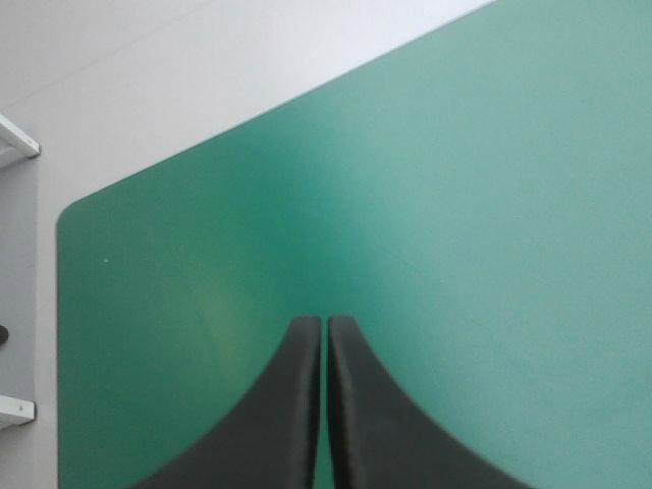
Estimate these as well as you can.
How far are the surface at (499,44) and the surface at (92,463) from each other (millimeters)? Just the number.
657
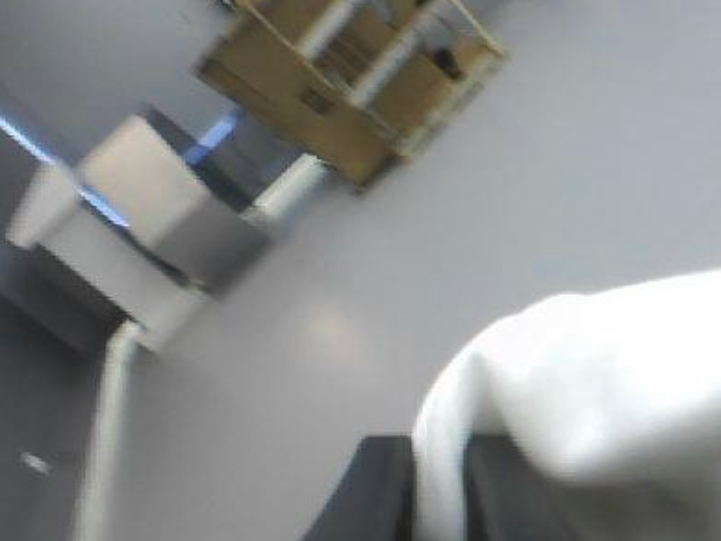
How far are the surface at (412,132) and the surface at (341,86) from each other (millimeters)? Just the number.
373
